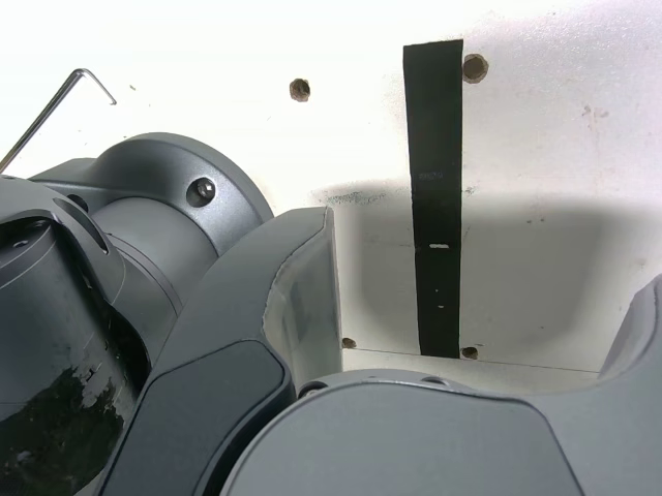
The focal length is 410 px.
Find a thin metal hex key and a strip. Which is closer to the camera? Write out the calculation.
Thin metal hex key: at (51, 103), depth ≈ 19.1 cm
Strip: at (433, 196), depth ≈ 16.6 cm
Compare the depths: 16.6 < 19.1
Closer to the camera: strip
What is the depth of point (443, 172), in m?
0.159
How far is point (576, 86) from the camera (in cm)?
13.2
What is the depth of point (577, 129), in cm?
13.9
